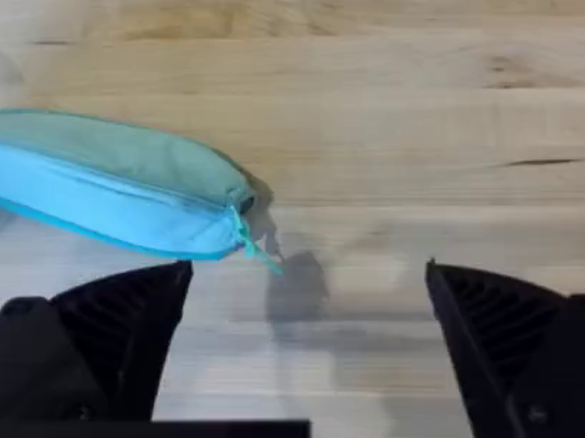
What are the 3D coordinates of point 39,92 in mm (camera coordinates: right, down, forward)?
(-207, -104, 437)

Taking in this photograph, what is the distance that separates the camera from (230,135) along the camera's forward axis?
421 mm

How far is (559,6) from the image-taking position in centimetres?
40.8

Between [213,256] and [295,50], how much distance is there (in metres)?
0.176

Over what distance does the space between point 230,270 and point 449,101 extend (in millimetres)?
216

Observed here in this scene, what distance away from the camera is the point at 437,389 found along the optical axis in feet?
1.288

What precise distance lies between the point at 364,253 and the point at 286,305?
2.84 inches

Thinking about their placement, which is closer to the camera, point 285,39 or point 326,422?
point 326,422

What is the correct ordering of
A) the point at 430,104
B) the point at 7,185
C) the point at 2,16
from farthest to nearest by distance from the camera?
the point at 2,16 > the point at 430,104 > the point at 7,185

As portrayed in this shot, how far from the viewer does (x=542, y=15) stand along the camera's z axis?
40.9cm

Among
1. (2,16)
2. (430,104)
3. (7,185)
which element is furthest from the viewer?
(2,16)

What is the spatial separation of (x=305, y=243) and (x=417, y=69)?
0.534 feet

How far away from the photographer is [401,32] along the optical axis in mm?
417

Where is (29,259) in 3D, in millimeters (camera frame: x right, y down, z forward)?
(-211, 32, 426)

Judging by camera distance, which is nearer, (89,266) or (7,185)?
(7,185)

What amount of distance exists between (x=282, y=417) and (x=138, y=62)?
1.000 feet

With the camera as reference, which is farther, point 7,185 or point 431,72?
point 431,72

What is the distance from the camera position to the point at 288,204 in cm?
41.3

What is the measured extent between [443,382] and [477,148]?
0.594 ft

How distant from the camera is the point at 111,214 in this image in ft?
1.162

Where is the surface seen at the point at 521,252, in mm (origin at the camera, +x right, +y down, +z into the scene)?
(174, 25, 396)

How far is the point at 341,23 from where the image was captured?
421mm

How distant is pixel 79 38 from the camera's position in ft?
1.438
